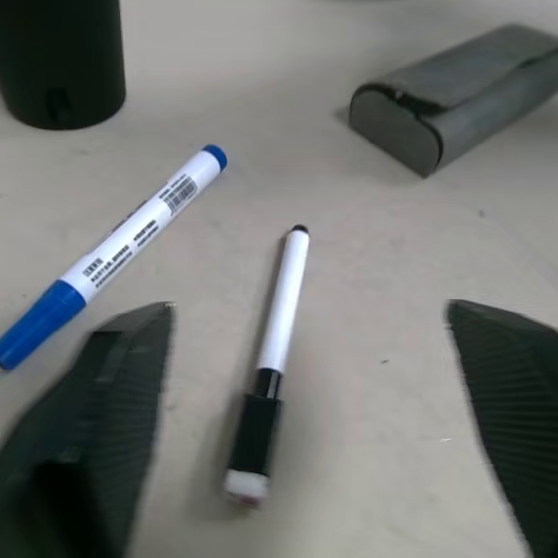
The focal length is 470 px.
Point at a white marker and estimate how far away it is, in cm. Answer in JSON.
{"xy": [67, 296], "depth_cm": 15.5}
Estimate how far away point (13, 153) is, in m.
0.21
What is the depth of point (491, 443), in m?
0.08
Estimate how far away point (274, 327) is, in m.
0.16
